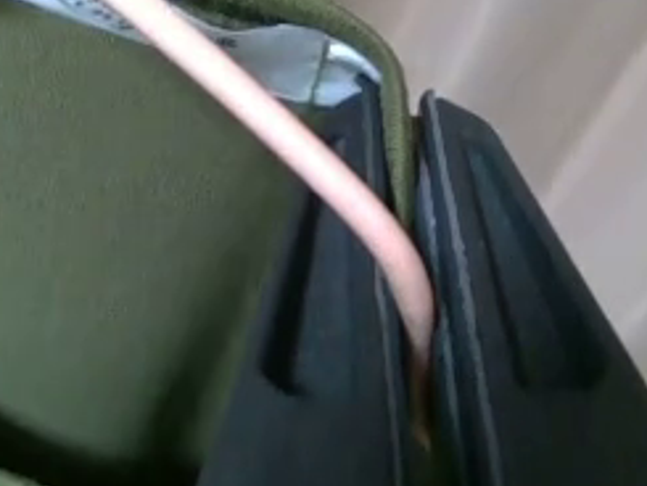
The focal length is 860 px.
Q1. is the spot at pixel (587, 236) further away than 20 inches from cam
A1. yes

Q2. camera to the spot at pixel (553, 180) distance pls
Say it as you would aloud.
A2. twenty-five inches

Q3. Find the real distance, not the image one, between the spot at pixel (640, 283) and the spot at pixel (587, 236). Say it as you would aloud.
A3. two inches

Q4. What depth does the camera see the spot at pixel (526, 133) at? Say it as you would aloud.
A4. twenty-five inches

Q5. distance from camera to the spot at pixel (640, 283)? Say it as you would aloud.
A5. twenty-six inches

